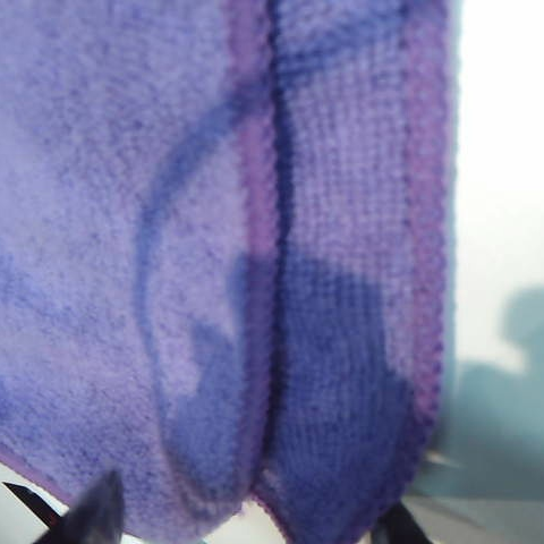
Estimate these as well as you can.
What is the projected distance from the fingertips to the cloth @ x=265, y=285 along the approach direction? Report lengths in mm.
8 millimetres

In image space from the wrist cam, does the gripper go up or down toward the cloth @ x=265, y=285?
[A] up [B] down
A

For the cloth @ x=265, y=285, what's the left/right correction for the gripper? Report lengths in mm.
4 millimetres right

